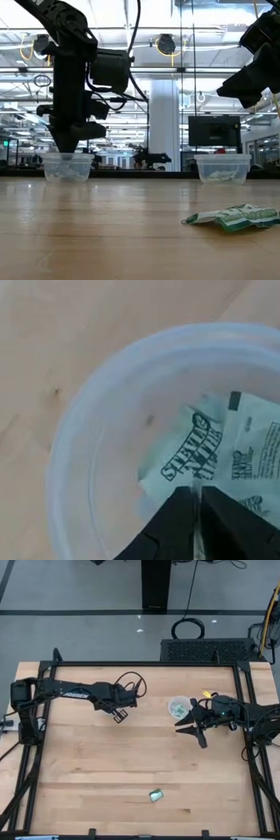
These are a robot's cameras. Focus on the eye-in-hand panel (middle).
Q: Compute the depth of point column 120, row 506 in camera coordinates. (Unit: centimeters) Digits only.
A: 15.6
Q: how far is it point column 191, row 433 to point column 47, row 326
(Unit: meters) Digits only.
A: 0.085
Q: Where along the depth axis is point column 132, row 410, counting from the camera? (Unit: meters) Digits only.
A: 0.149
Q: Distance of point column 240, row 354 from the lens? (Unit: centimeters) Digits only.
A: 12.9
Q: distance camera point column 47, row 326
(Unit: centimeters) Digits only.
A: 16.7
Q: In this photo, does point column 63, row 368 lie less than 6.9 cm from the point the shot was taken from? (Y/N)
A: N
